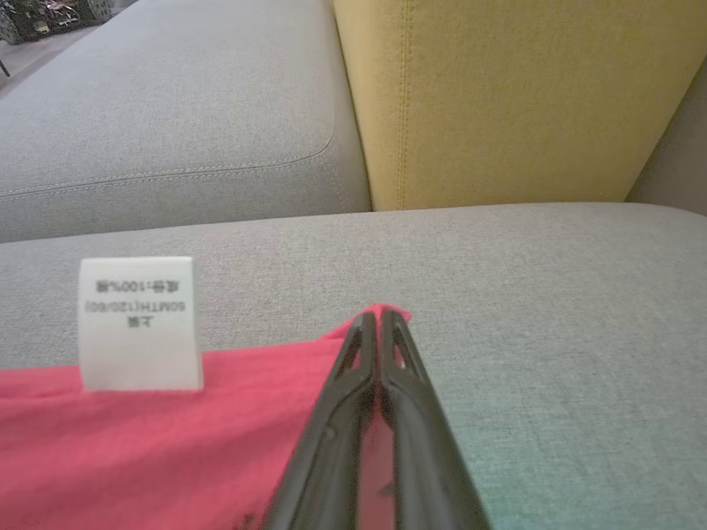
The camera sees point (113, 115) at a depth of 45.8 cm.
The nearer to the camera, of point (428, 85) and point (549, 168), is point (428, 85).
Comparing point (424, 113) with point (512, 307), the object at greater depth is point (424, 113).
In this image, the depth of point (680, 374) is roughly 16.1 cm.
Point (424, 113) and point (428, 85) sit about 2.4 cm from each other.
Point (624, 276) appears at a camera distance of 21.5 cm.
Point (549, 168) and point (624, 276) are 18.9 cm apart.
